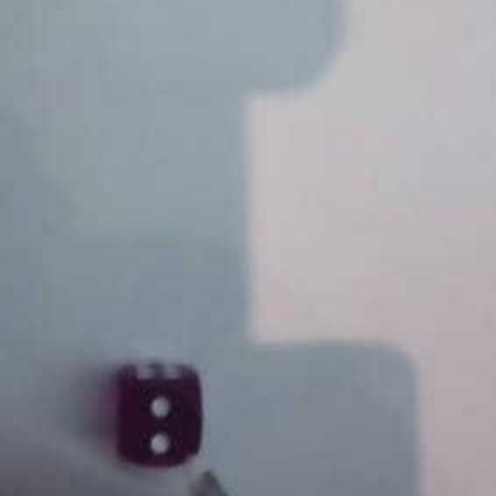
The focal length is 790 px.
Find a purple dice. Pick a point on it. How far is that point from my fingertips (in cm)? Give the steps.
Where the fingertips would meet: pixel (89, 472), depth ≈ 9.6 cm
Purple dice: pixel (156, 393), depth ≈ 11.0 cm
Ahead = object depth − fingertip depth = 11.0 − 9.6 = 1.4 cm
Right of the fingertips ≈ 0.8 cm
Down from the fingertips ≈ -0.5 cm
Distance = √(ahead² + right² + down²) = √(1.4² + 0.8² + (-0.5)²) = 1.7 cm
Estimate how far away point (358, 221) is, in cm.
12.5
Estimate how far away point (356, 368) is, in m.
0.125
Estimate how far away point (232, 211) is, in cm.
12.3
